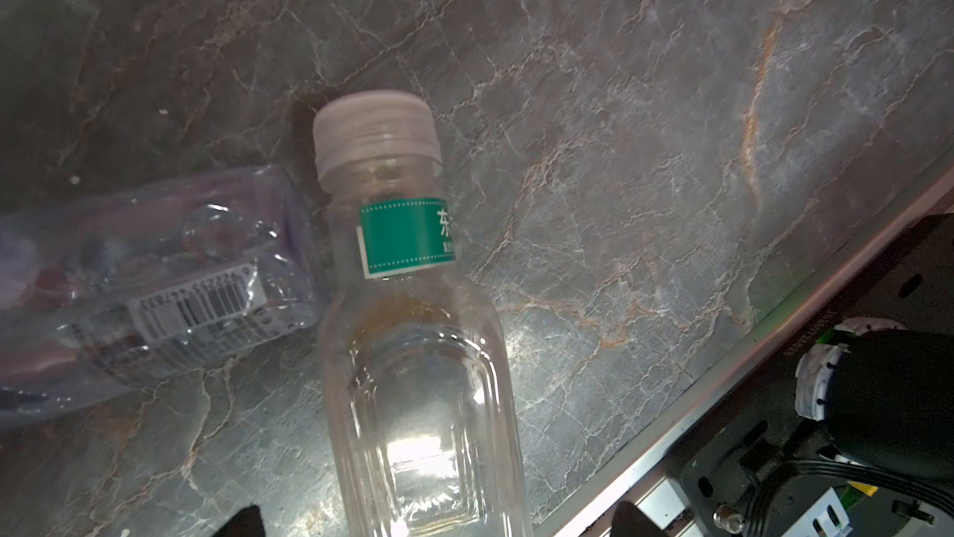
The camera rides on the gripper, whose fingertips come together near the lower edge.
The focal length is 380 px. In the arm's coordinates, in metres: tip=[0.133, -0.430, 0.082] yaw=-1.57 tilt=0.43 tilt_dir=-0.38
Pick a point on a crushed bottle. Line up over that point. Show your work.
Crushed bottle: at (132, 300)
Where the gripper would land: (424, 495)
Offset right in the image ≈ -0.072 m
Offset up in the image ≈ 0.053 m
Image right, in the arm's axes = (cos(yaw), sin(yaw)) = (cos(-1.57), sin(-1.57)) = (0.001, -1.000)
Image up, in the arm's axes = (-sin(yaw), cos(yaw)) = (1.000, 0.001)
Move = offset right × image right + offset up × image up = -0.072 × (0.001, -1.000) + 0.053 × (1.000, 0.001) = (0.053, 0.072) m
Goal = tip + move = (0.133, -0.430) + (0.053, 0.072) = (0.186, -0.358) m
Distance to move = √(0.053² + 0.072²) = 0.089 m
Lined up to begin with (within 0.02 m)? 0.089 ≥ 0.02, so no
